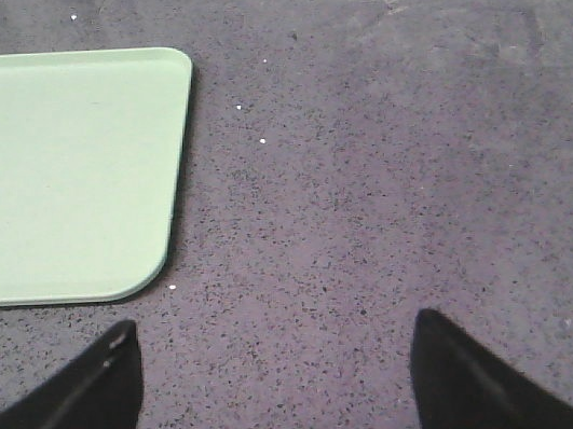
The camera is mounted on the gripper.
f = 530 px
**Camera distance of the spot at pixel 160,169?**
In this image, the depth of the spot at pixel 160,169 is roughly 15.6 inches.

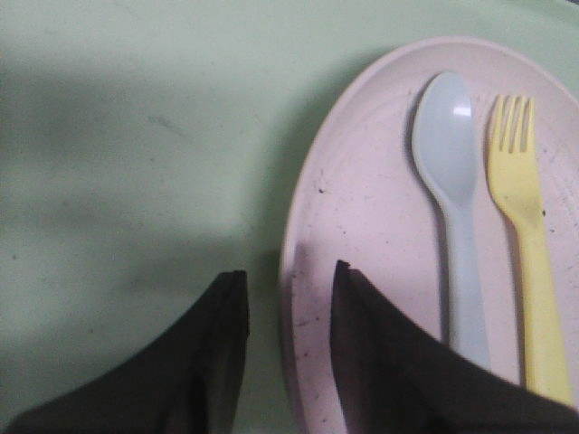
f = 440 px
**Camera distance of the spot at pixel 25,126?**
In this image, the depth of the spot at pixel 25,126 is roughly 4.7 inches.

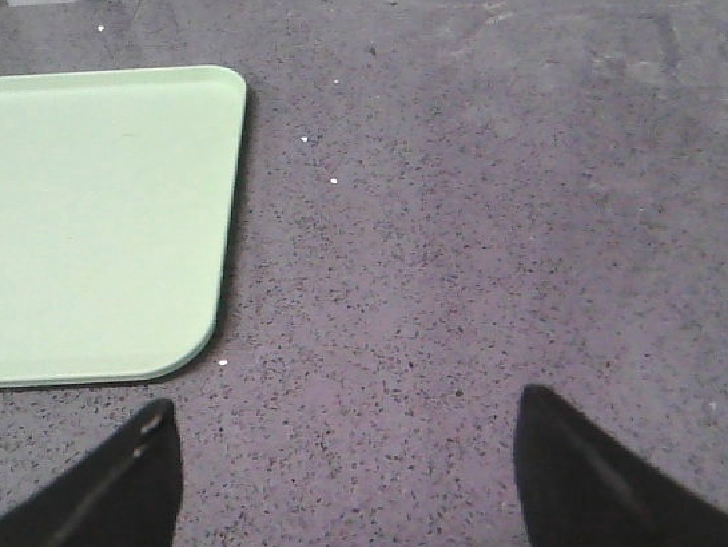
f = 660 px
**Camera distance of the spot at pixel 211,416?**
In this image, the depth of the spot at pixel 211,416 is roughly 12.3 inches.

